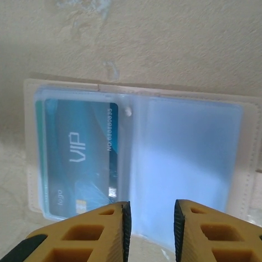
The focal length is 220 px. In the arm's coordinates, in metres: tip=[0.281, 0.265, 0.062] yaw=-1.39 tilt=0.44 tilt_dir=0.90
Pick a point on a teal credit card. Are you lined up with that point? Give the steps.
Teal credit card: pixel (81, 155)
Going straight down, the gripper lands at: (174, 176)
Error right in the picture: about -0.063 m
Error up in the picture: about 0.011 m
Picture right, in the arm's axes = (cos(yaw), sin(yaw)) = (cos(-1.39), sin(-1.39)) = (0.180, -0.984)
Picture up, in the arm's axes = (-sin(yaw), cos(yaw)) = (0.984, 0.180)
Move = error right * picture right + error up * picture up = -0.063 * (0.180, -0.984) + 0.011 * (0.984, 0.180) = (-0.001, 0.064) m
Goal = tip + move = (0.281, 0.265) + (-0.001, 0.064) = (0.280, 0.329) m
Distance to move = sqrt((-0.001)^2 + 0.064^2) = 0.064 m
Lined up (within 0.02 m)? 0.064 >= 0.02, so no
